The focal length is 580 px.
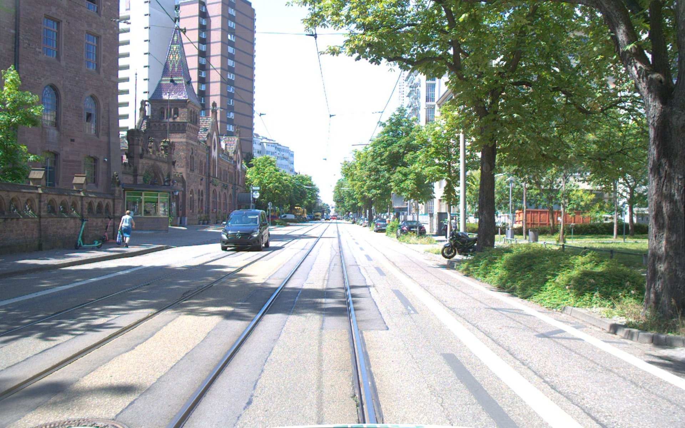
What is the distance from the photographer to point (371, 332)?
308 inches

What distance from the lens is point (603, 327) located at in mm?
9042

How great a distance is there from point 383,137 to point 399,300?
38389 mm

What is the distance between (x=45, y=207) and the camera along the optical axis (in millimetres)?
21231

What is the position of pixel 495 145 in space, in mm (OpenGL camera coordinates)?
(5213, 2207, -20399)

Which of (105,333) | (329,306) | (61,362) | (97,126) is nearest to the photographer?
(61,362)

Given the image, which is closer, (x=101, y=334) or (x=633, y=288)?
(x=101, y=334)

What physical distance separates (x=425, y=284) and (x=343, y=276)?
8.39 feet

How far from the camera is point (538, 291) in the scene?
39.4 ft

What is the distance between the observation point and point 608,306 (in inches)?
400

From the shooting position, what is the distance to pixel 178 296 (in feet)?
36.3

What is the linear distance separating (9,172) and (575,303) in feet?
67.9

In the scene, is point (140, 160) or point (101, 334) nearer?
point (101, 334)

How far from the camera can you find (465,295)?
11.9 metres

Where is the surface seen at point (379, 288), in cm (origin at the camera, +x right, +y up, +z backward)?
(69, -165, -1279)

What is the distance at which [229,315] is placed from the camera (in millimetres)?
8948

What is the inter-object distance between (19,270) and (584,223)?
43.0m

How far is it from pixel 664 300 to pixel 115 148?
36.4 meters

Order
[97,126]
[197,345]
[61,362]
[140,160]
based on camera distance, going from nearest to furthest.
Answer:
[61,362]
[197,345]
[97,126]
[140,160]

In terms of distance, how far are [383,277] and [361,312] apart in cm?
575

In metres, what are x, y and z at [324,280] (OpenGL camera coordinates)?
(-0.59, -1.64, -14.29)

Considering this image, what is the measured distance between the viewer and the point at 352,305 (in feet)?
34.8

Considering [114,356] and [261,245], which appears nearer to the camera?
[114,356]
